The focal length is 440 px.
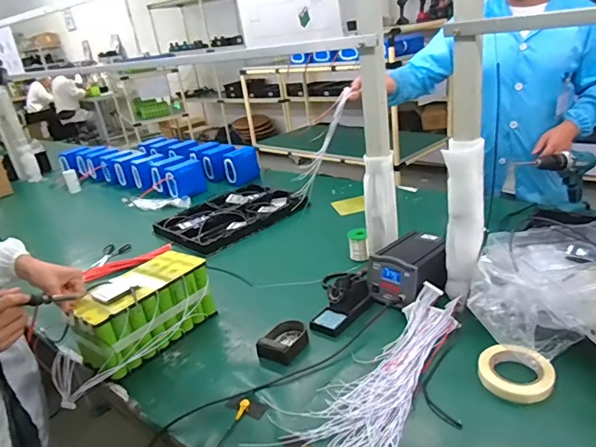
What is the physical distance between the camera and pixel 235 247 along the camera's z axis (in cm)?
131.4

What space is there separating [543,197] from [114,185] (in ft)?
5.658

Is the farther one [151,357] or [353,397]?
[151,357]

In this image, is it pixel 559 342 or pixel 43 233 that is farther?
pixel 43 233

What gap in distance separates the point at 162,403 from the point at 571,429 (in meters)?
0.664

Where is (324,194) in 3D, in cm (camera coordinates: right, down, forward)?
(9.7, -10.6, 159.1)

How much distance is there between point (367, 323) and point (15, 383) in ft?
2.229

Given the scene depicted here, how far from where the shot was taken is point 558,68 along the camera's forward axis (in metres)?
1.210

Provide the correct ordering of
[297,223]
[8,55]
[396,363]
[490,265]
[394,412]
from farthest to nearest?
[8,55], [297,223], [490,265], [396,363], [394,412]

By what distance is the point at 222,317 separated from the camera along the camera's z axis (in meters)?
1.016

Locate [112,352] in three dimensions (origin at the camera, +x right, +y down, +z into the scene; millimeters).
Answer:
(-348, 242, 842)

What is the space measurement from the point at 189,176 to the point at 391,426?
1308 mm

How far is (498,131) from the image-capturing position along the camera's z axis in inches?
50.87

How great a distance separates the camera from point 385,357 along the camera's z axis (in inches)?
31.05

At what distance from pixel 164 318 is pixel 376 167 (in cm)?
54.7

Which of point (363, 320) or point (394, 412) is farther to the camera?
point (363, 320)

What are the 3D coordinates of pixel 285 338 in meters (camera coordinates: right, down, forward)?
(-0.024, 0.233, 0.893)

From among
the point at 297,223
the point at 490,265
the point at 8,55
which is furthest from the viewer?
the point at 8,55

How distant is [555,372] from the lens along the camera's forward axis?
0.721m

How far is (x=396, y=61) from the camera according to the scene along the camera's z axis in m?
1.930

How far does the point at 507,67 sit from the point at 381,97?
1.849 ft

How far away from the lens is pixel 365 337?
87.0 centimetres

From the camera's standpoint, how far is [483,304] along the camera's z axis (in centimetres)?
76.2
